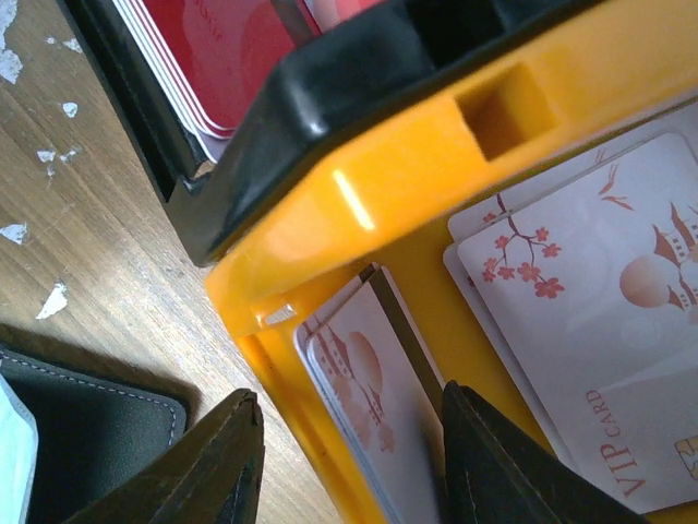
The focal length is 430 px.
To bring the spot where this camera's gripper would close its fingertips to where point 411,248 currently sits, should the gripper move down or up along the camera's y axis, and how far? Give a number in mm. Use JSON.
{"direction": "up", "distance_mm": 37}

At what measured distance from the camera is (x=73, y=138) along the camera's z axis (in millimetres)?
125

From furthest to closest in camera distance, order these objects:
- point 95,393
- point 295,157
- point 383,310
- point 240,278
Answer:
point 95,393 → point 383,310 → point 240,278 → point 295,157

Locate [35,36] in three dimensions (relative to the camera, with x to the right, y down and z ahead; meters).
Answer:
(-0.092, -0.066, 0.123)

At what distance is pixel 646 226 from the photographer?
99 millimetres

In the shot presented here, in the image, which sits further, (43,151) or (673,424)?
(43,151)

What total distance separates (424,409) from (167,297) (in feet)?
0.272

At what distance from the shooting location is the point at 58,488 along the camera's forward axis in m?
0.129

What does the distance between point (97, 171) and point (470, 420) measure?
0.400 feet

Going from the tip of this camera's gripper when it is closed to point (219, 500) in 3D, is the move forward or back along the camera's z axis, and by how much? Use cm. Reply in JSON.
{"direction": "back", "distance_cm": 2.2}

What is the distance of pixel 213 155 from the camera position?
72 millimetres

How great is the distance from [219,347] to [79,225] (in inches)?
2.23

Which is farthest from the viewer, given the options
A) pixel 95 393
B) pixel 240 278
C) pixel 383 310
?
pixel 95 393

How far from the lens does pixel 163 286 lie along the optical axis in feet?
0.420

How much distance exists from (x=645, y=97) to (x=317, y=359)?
5.1 centimetres

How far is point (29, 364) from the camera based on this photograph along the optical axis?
0.127 m

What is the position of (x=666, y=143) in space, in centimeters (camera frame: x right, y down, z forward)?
(7.2, -2.8, 9.7)

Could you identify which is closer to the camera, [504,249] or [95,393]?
[504,249]

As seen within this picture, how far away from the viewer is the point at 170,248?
126 millimetres

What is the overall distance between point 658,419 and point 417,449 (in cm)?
6.7

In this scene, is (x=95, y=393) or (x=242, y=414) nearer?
(x=242, y=414)

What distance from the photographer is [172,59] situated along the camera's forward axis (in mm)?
69

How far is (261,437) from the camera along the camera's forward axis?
98 mm

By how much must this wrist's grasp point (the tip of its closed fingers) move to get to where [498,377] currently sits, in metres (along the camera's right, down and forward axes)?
(0.039, -0.002, 0.019)

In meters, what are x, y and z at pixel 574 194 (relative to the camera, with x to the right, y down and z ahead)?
(0.053, -0.016, 0.101)

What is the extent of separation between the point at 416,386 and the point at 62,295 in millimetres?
112

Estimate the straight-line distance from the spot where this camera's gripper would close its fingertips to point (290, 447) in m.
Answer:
0.046
